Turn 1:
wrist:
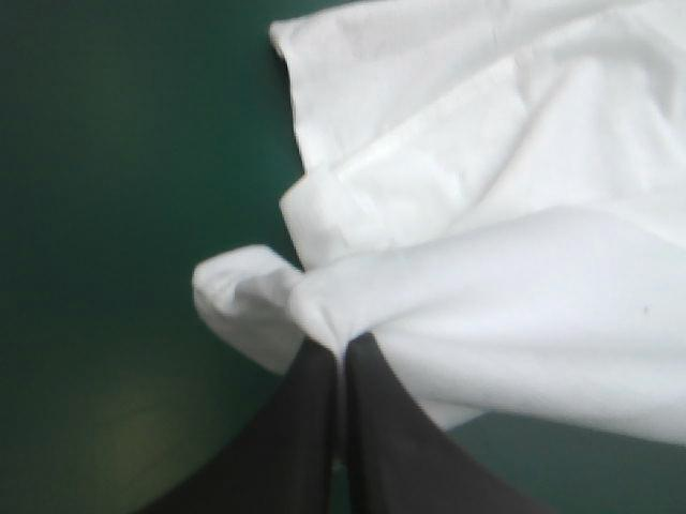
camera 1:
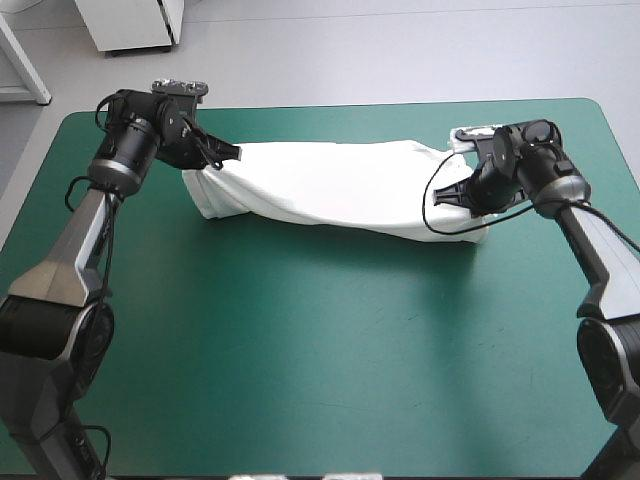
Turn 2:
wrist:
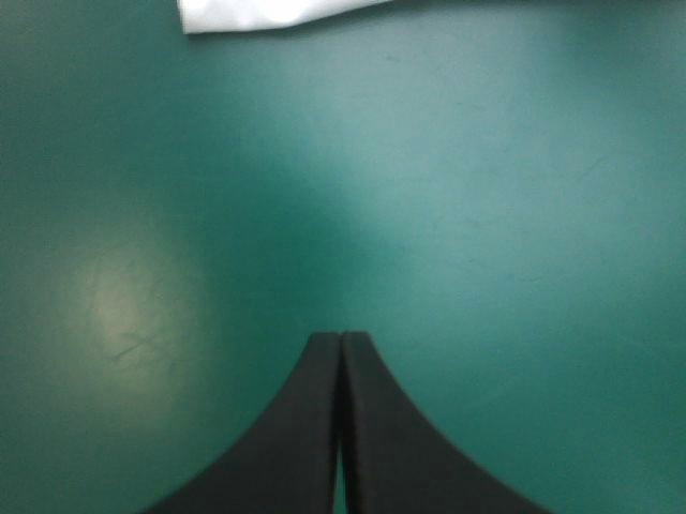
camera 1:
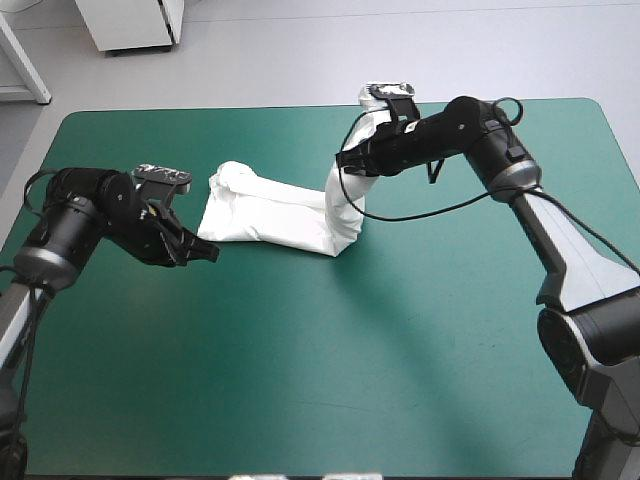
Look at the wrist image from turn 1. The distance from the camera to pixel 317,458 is 0.072m.
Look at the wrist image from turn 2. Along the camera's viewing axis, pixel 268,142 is 0.247m out.
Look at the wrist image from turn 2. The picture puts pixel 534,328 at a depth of 0.262m.
